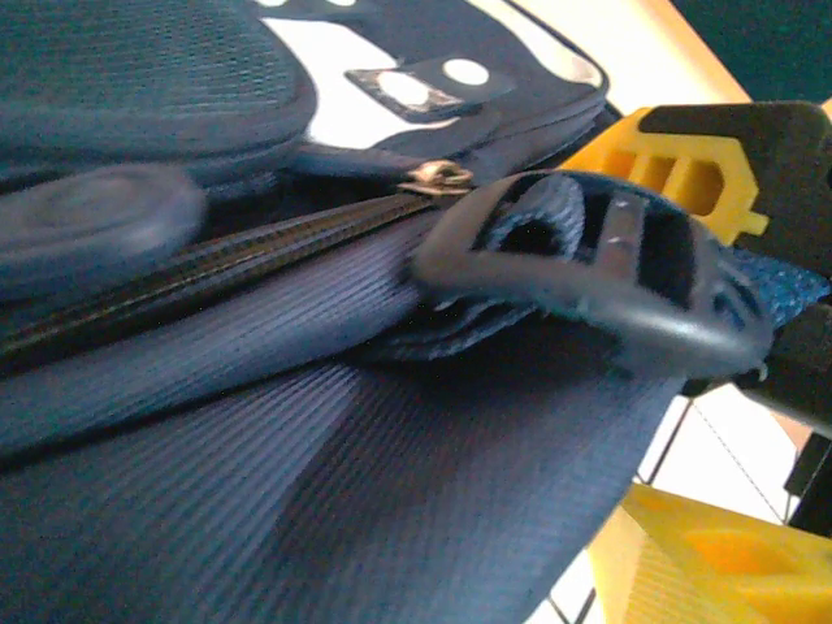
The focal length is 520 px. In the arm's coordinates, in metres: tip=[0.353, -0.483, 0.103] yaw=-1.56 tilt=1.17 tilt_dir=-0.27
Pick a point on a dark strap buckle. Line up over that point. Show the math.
Dark strap buckle: pixel (631, 298)
Where the gripper would land: (421, 502)
Error right in the picture ≈ -0.010 m, after correcting for the viewing angle (in raw pixels, the point is right of the landing spot)
Error up in the picture ≈ 0.007 m
Picture right, in the arm's axes = (cos(yaw), sin(yaw)) = (cos(-1.56), sin(-1.56)) = (0.011, -1.000)
Picture up, in the arm's axes = (-sin(yaw), cos(yaw)) = (1.000, 0.011)
Move = error right * picture right + error up * picture up = -0.010 * (0.011, -1.000) + 0.007 * (1.000, 0.011) = (0.007, 0.010) m
Goal = tip + move = (0.353, -0.483) + (0.007, 0.010) = (0.360, -0.473) m
Length of the move = sqrt(0.007^2 + 0.010^2) = 0.012 m
Already lined up (within 0.02 m)? 0.012 < 0.02, so yes
